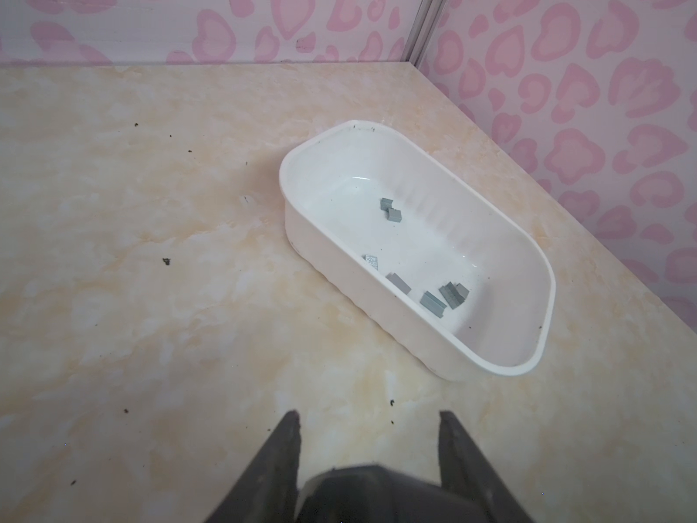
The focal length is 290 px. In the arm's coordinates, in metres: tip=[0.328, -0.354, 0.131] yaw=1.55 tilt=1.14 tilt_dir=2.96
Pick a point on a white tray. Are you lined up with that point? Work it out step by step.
White tray: pixel (455, 240)
Where the gripper would land, going straight down: (300, 465)
Error right in the image ≈ 0.145 m
Error up in the image ≈ 0.200 m
Image right, in the arm's axes = (cos(yaw), sin(yaw)) = (cos(1.55), sin(1.55)) = (0.021, 1.000)
Image up, in the arm's axes = (-sin(yaw), cos(yaw)) = (-1.000, 0.021)
Move = error right * image right + error up * image up = 0.145 * (0.021, 1.000) + 0.200 * (-1.000, 0.021) = (-0.197, 0.149) m
Target = tip + move = (0.328, -0.354) + (-0.197, 0.149) = (0.131, -0.205) m
Distance to move = sqrt((-0.197)^2 + 0.149^2) = 0.247 m
Lined up (within 0.02 m)? 0.247 >= 0.02, so no
